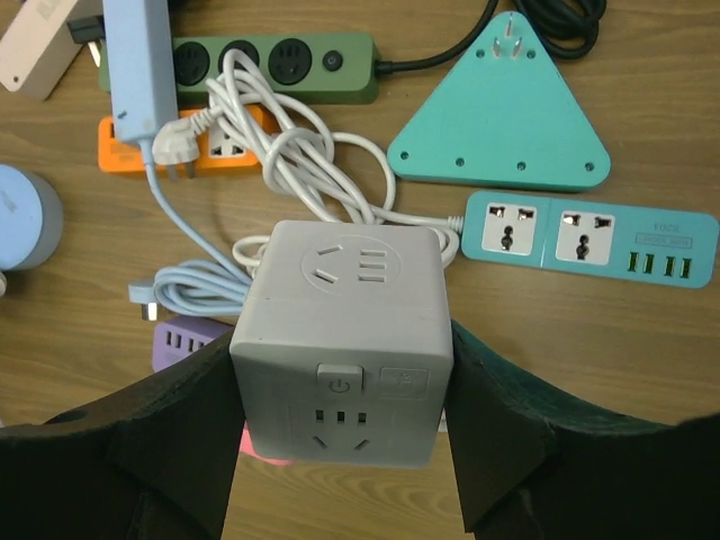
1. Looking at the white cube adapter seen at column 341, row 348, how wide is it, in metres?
0.055 metres
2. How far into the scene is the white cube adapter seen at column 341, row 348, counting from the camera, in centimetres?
11.1 centimetres
